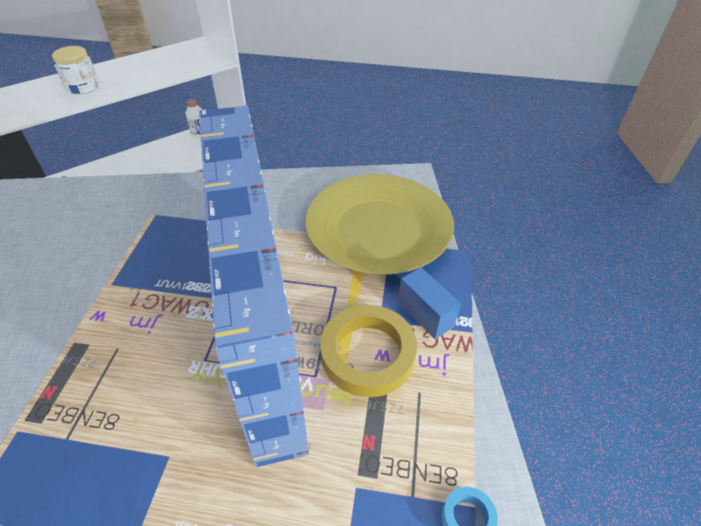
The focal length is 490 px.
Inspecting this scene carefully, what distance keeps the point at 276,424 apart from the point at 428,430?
174 mm

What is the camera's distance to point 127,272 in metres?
0.670

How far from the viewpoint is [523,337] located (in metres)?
1.517

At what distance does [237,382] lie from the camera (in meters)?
0.373

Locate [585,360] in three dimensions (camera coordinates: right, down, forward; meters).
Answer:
(0.698, 0.290, 1.464)

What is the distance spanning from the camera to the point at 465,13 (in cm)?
249.4

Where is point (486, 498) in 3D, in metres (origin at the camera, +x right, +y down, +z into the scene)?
(0.126, 0.218, 0.458)

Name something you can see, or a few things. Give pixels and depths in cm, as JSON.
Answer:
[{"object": "block", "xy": [428, 302], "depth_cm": 57.8}, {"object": "box", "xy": [249, 291], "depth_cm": 37.0}, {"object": "plate", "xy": [379, 223], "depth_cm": 73.4}]

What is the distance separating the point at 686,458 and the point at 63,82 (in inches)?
74.40

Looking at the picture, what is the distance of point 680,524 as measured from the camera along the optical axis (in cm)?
116.2

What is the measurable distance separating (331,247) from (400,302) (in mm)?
127

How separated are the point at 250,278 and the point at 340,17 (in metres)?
2.583

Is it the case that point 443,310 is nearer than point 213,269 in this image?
No

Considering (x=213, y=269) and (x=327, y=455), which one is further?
(x=327, y=455)

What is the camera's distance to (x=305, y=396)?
0.547 meters

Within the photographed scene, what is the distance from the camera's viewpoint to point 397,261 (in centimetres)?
67.5

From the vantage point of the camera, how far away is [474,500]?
464 mm

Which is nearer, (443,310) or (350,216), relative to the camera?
(443,310)
